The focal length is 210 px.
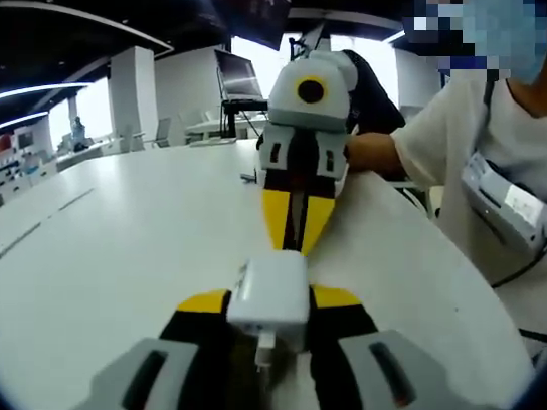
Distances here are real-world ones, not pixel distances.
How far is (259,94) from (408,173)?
2.869 feet

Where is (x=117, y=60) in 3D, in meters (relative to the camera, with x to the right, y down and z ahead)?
(-3.235, -2.945, 2.709)

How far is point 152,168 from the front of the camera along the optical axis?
46.3 centimetres

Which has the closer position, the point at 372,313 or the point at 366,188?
the point at 372,313

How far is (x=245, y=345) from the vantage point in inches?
3.38

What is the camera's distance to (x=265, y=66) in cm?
389.6

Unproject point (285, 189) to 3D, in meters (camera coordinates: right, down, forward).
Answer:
(0.009, -0.012, 0.161)

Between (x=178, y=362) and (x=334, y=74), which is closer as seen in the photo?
(x=178, y=362)

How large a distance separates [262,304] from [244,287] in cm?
1.4

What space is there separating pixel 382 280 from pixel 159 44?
5.375 m

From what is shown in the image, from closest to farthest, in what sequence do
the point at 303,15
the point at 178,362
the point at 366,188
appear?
the point at 178,362
the point at 366,188
the point at 303,15

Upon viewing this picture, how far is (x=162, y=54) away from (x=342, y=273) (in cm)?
582.5

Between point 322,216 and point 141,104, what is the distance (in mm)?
4559

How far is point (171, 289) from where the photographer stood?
0.132 meters

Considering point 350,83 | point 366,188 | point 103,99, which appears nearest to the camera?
point 350,83

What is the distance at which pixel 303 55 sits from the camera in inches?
54.24

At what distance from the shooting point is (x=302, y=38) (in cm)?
142.5

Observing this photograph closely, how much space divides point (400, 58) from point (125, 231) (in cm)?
602.5

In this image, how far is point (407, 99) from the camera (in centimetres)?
404.9

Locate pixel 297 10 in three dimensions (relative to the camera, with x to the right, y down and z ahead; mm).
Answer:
(514, -3706, 2771)

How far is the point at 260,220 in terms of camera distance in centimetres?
21.9

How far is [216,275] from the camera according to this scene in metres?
0.148

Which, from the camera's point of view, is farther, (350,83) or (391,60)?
(391,60)
